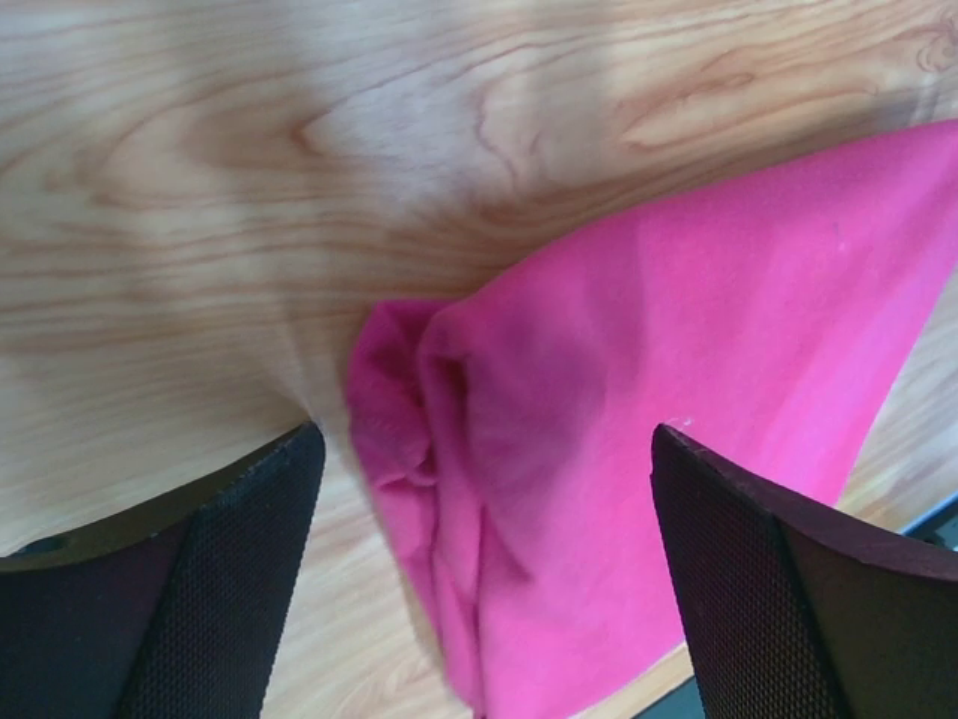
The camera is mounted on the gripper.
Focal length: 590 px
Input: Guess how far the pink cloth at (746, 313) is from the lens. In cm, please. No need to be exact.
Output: roughly 17 centimetres
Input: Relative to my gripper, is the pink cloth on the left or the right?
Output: right
